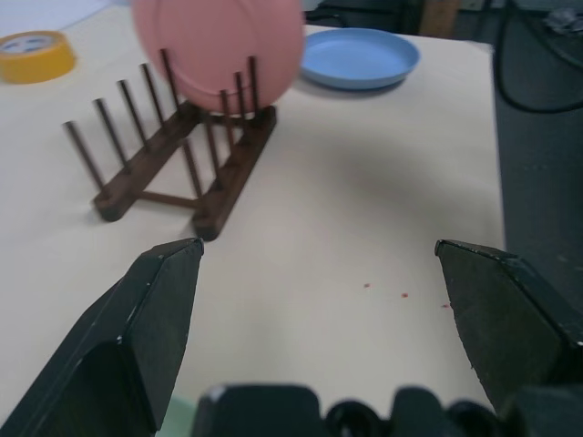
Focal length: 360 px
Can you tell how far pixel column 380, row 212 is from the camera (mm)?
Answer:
I'd estimate 327 mm.
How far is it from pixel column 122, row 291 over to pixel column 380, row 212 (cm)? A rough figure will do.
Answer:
Close to 28 cm.
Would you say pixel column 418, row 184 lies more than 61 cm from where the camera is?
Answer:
No
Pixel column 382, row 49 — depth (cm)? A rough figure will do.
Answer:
About 55 cm.
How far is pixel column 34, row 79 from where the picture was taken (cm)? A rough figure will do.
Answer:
Somewhere near 52 cm.
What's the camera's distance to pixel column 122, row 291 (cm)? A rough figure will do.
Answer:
It's about 7 cm away.
